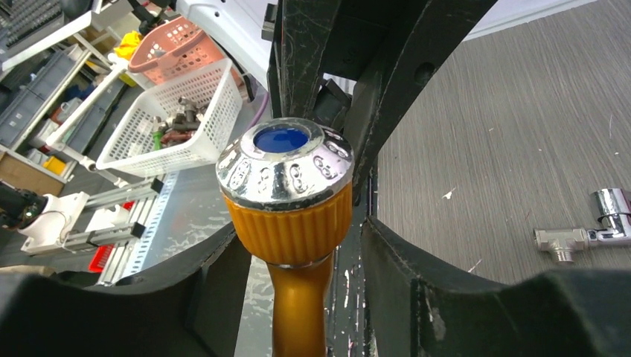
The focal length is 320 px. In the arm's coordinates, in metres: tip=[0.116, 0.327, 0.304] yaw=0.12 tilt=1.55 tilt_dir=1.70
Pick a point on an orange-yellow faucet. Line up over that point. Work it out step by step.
Orange-yellow faucet: pixel (286, 165)
Where the gripper would land: (413, 347)
Offset right in the image: about 0.023 m, after correcting for the viewing angle (in raw pixels, the point is left of the landing spot)
Offset up in the image: about -0.024 m, after correcting for the viewing angle (in raw pixels, the point is above the landing spot)
Image right, in the arm's axes = (cos(yaw), sin(yaw)) = (cos(0.12), sin(0.12)) = (0.993, 0.120)
Image up, in the arm's axes = (-sin(yaw), cos(yaw)) = (-0.120, 0.993)
Move = offset right * image right + offset up * image up = 0.023 * (0.993, 0.120) + (-0.024) * (-0.120, 0.993) = (0.026, -0.021) m
New position = tip + move = (0.116, 0.327) + (0.026, -0.021) = (0.142, 0.306) m
Length of the move = sqrt(0.026^2 + (-0.021)^2) = 0.033 m
Lined up already (within 0.02 m)? 0.033 >= 0.02, so no
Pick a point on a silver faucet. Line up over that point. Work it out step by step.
Silver faucet: pixel (562, 242)
Where the gripper would land: (413, 347)
Offset right in the image: about 0.173 m
Offset up in the image: about 0.079 m
Image right, in the arm's axes = (cos(yaw), sin(yaw)) = (cos(0.12), sin(0.12)) = (0.993, 0.120)
Image up, in the arm's axes = (-sin(yaw), cos(yaw)) = (-0.120, 0.993)
Move = offset right * image right + offset up * image up = 0.173 * (0.993, 0.120) + 0.079 * (-0.120, 0.993) = (0.162, 0.099) m
New position = tip + move = (0.116, 0.327) + (0.162, 0.099) = (0.278, 0.426) m
Length of the move = sqrt(0.162^2 + 0.099^2) = 0.190 m
Lined up already (within 0.02 m)? 0.190 >= 0.02, so no
